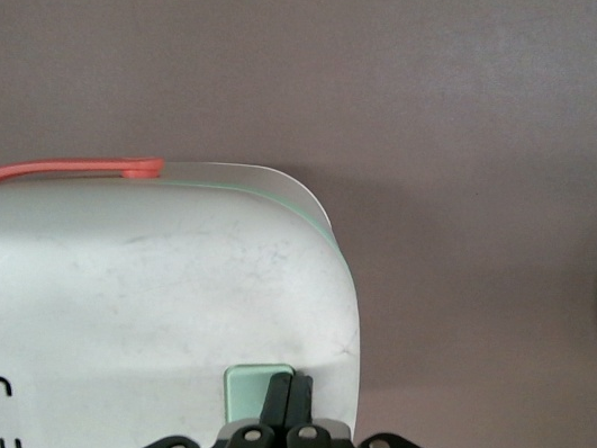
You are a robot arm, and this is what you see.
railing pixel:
not found
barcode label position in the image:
can't see any barcode label
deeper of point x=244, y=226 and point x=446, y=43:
point x=446, y=43
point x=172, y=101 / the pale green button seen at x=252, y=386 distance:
227 millimetres
